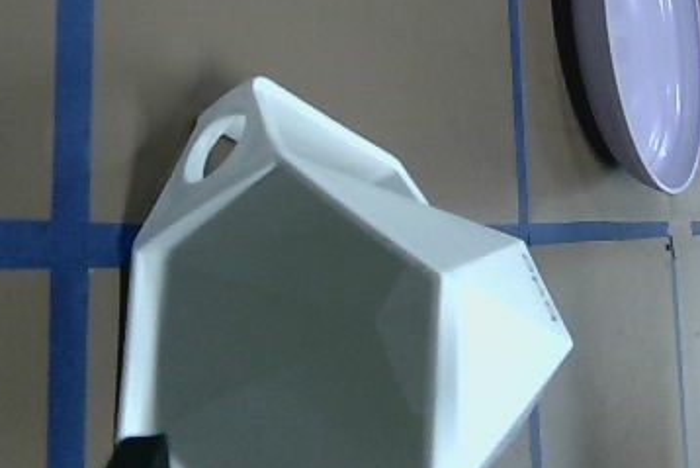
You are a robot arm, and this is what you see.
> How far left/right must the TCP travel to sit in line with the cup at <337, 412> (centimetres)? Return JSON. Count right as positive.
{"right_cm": -2.1}
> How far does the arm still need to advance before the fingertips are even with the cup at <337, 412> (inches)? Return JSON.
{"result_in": 0.5}
